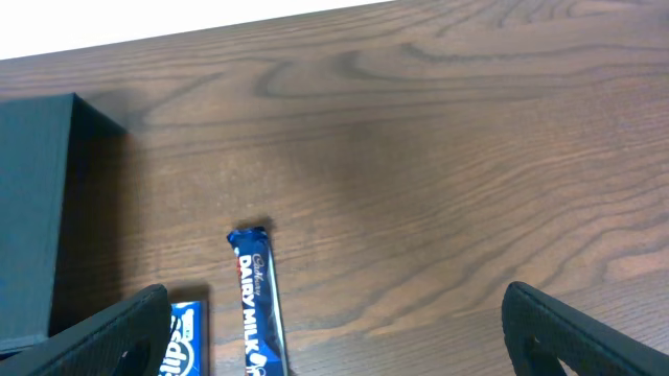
- gripper has to go left to reach the blue packet near (249, 240)? Yes or no?
= Yes.
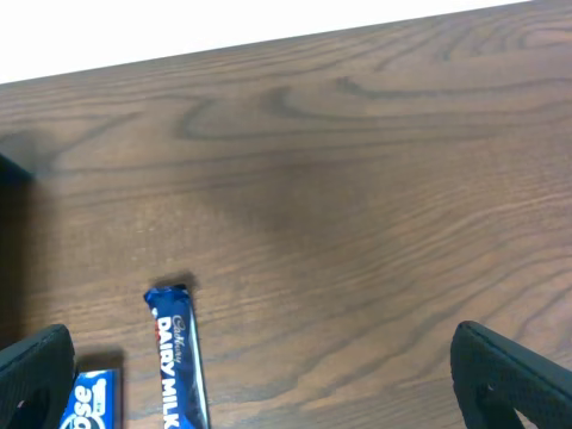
- gripper has to go left to reach the blue packet near (168, 299)? Yes or no?
= Yes.
